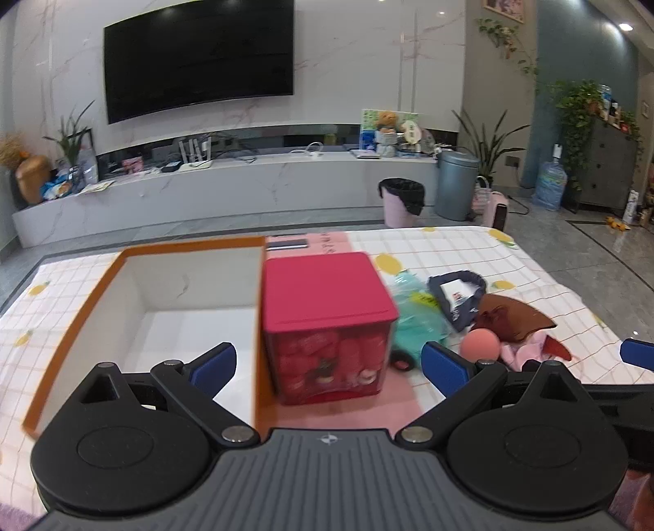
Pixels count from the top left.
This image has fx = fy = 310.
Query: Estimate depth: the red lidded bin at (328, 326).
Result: ~26 centimetres
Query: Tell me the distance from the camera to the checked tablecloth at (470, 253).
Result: ~59 centimetres
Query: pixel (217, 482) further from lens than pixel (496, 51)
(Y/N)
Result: N
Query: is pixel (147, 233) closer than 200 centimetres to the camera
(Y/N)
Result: Y
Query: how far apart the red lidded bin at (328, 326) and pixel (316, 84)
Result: ~178 centimetres
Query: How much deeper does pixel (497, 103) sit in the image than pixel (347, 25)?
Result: ~39 centimetres
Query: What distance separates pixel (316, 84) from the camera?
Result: ~159 centimetres
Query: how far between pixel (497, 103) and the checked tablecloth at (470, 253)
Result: ~197 centimetres
